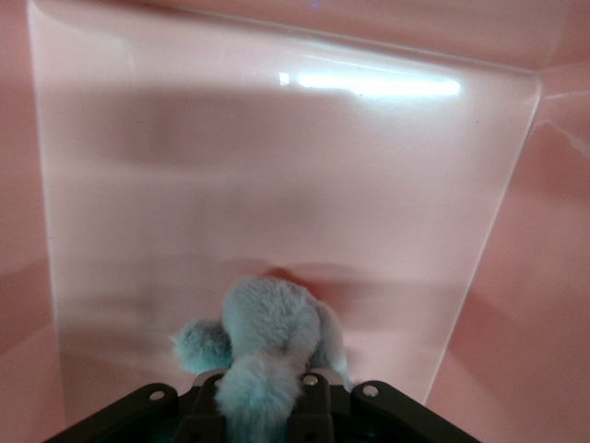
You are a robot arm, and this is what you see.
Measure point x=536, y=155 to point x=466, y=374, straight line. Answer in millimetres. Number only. 108
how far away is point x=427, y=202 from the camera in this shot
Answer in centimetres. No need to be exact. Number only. 17
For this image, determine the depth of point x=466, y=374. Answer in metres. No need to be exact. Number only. 0.17
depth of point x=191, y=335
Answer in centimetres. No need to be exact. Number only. 15
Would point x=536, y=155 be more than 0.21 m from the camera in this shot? no
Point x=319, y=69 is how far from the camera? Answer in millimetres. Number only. 148
